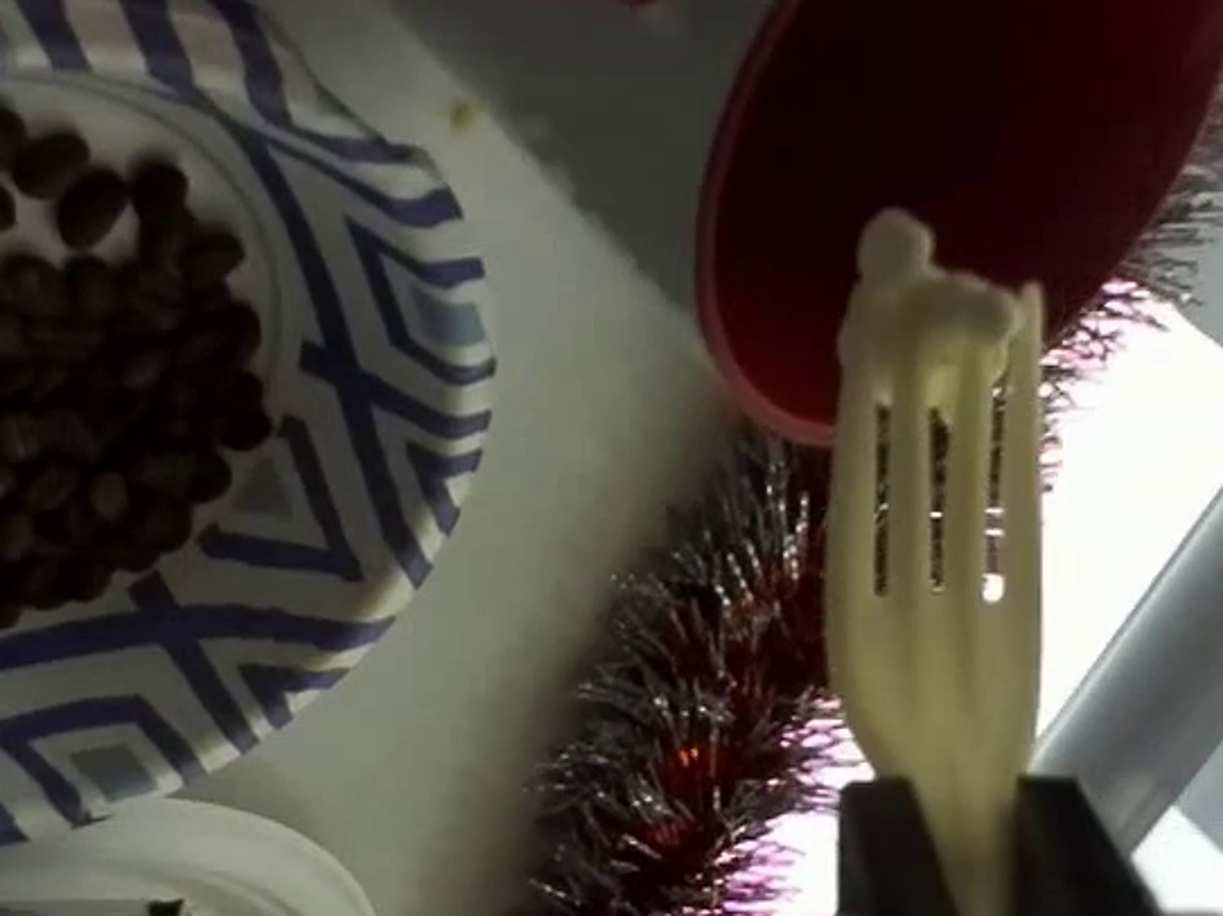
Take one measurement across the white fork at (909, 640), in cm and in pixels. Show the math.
True size ~ 2.3 cm
Opposite edges: (826, 640), (1040, 642)
Apparent size = sqrt((1040 - 826)**2 + (642 - 640)**2) = 214 px
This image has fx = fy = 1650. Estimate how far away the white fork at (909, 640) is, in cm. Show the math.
Distance = focal length * true size / apparent size = 1650 * 2.3 / 214 = 17.7 cm
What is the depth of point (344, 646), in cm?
30.5
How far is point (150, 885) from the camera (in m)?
0.337
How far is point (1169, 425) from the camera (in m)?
0.533
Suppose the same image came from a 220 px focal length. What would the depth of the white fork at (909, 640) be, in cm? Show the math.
Distance = focal length * true size / apparent size = 220 * 2.3 / 214 = 2.4 cm
